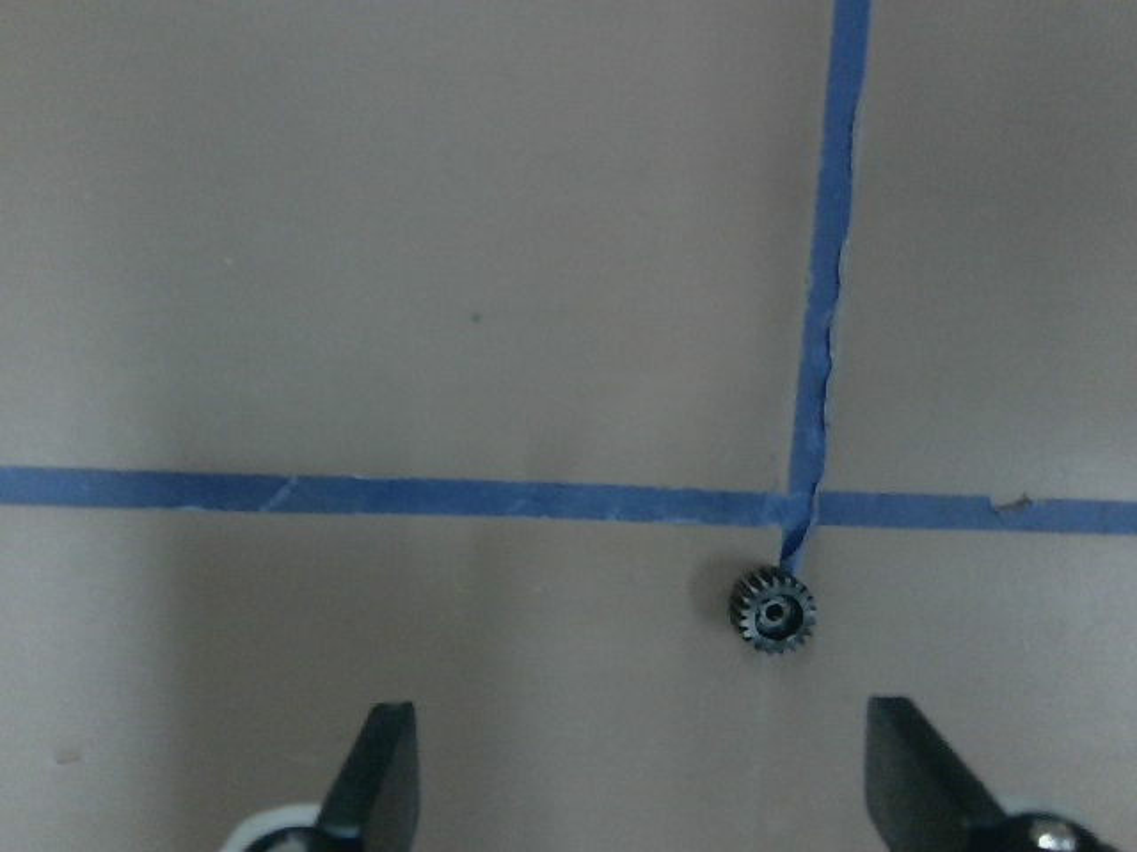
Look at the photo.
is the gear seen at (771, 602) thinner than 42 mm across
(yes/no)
Yes
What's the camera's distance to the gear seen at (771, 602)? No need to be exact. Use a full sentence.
The distance from the camera to the gear seen at (771, 602) comes out to 221 mm.
